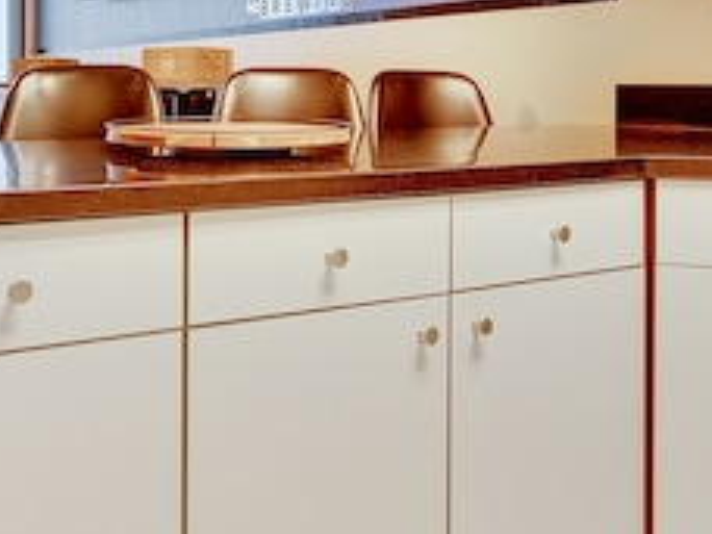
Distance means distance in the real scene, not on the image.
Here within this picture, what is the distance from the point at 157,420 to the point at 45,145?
0.87 m

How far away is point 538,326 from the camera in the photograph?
66.0 inches

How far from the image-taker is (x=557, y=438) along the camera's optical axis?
5.68ft

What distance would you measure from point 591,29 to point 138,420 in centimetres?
219

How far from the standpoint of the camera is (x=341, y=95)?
276 centimetres

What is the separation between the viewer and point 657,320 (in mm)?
1863

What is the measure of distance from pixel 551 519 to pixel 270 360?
623 mm

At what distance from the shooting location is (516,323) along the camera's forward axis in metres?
1.65

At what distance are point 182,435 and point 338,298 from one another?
0.28 meters

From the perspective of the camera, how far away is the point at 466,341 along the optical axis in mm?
1586

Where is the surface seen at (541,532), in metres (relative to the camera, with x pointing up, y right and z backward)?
(-0.41, 0.29, -1.73)

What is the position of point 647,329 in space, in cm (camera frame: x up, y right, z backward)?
(-10, 50, -187)

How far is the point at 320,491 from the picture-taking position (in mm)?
1448

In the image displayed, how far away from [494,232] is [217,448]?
543 mm

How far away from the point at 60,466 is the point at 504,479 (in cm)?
73

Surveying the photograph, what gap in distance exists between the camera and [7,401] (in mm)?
1156

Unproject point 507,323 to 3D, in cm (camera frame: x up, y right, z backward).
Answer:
(-8, 23, -163)

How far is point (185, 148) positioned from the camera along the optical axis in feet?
5.04
